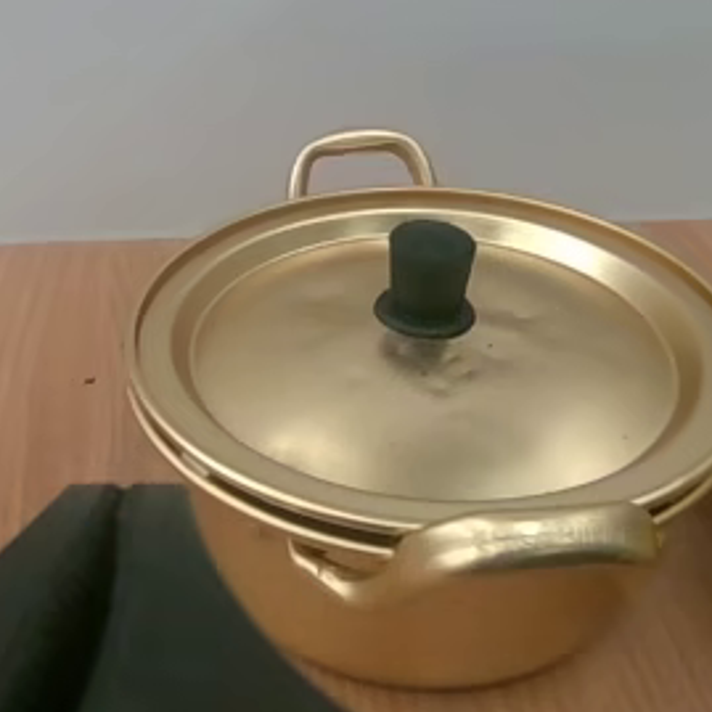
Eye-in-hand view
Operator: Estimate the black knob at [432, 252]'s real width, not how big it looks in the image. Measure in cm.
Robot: 2.0 cm
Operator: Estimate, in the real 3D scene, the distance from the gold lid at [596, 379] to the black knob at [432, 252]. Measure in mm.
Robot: 53 mm
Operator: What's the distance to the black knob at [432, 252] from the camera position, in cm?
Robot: 27.2 cm
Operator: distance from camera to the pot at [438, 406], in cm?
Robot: 25.7 cm
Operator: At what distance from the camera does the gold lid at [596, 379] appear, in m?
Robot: 0.266 m
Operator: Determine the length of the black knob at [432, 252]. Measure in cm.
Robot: 3.1 cm
